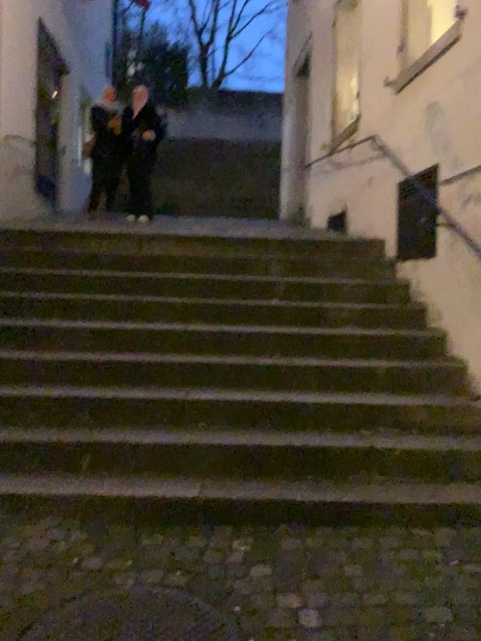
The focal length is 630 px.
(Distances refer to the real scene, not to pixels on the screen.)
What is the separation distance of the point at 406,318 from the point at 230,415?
156cm

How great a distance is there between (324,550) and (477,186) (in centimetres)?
213

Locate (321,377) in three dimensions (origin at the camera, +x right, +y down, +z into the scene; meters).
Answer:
(0.48, 0.34, 3.74)

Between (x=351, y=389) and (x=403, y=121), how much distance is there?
2.22 metres

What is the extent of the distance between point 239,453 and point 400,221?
234 centimetres

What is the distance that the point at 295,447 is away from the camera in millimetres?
3261

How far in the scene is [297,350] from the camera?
400 cm

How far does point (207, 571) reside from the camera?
2482mm

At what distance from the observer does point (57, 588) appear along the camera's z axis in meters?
2.30

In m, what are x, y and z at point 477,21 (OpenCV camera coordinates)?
(1.35, -1.70, 3.54)

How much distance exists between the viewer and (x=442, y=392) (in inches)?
146

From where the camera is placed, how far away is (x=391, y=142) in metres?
4.93

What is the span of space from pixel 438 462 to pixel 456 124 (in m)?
2.00

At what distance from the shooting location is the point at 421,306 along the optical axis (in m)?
4.28

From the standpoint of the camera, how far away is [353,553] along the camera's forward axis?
2.57m

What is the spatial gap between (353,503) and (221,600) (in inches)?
35.8

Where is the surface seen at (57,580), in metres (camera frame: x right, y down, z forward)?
(-0.68, 0.97, 2.35)

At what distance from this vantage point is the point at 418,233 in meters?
4.33
